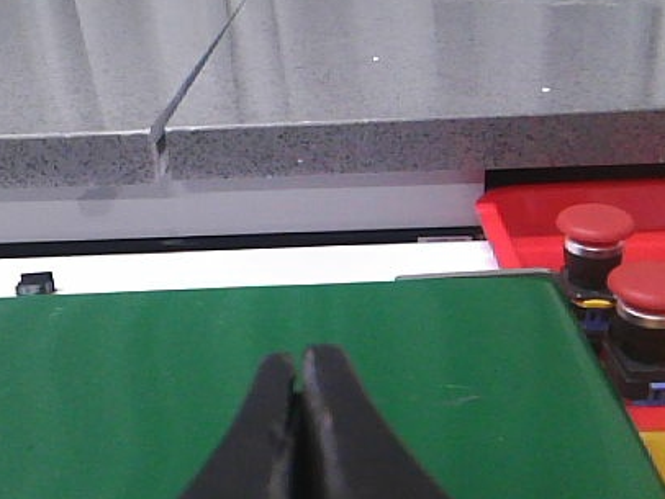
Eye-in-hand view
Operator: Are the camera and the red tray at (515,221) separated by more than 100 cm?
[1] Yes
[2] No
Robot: [2] No
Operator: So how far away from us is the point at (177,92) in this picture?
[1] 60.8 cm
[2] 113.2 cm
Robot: [1] 60.8 cm
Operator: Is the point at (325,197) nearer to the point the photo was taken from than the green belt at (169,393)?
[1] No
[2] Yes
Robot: [1] No
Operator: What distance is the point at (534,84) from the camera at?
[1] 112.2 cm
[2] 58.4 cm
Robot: [2] 58.4 cm
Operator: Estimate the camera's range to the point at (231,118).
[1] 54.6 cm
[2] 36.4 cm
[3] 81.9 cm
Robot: [1] 54.6 cm
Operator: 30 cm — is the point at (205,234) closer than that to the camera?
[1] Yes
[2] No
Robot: [2] No
